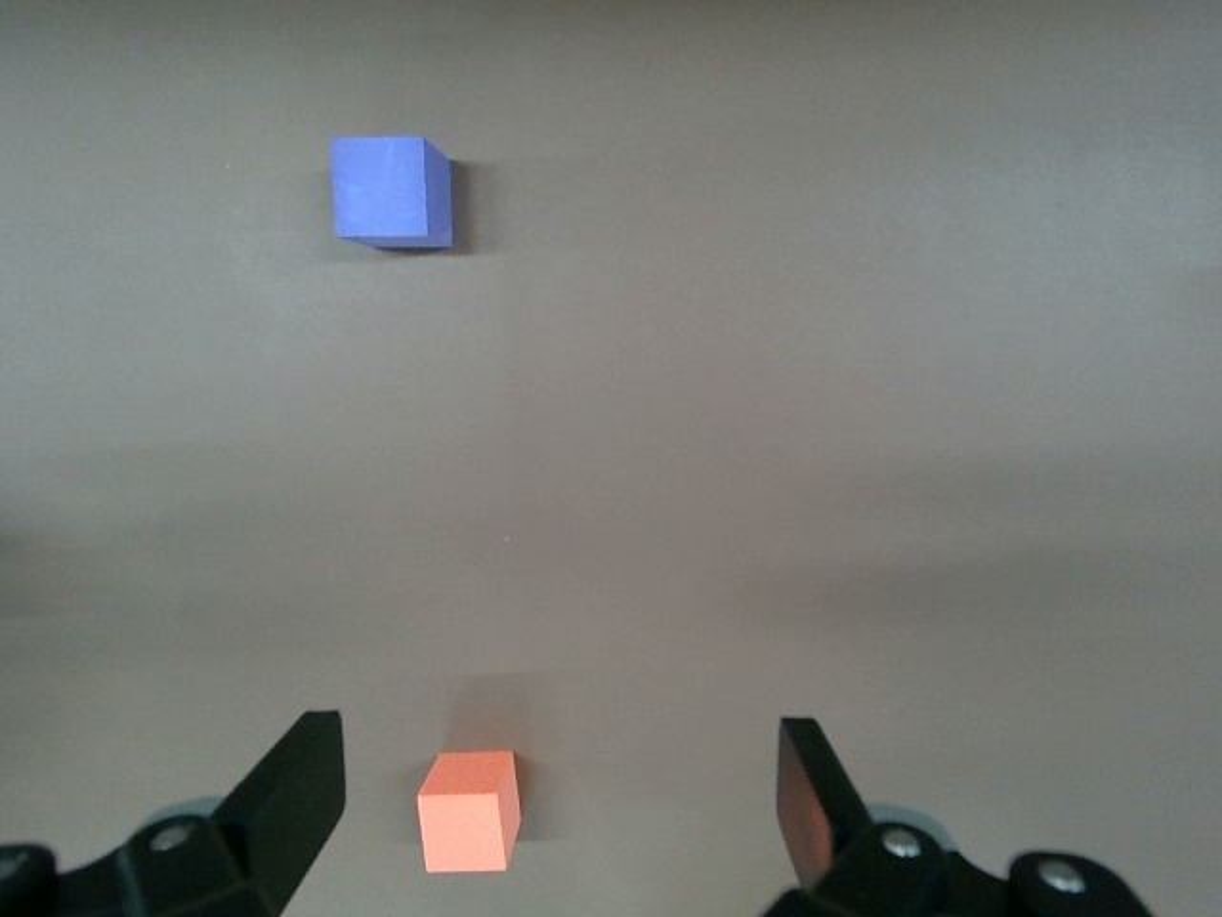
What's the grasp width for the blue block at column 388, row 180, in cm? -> 7.4 centimeters
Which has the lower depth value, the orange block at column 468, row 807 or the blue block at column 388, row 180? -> The blue block
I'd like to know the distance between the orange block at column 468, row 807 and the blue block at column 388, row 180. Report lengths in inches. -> 17.1 inches
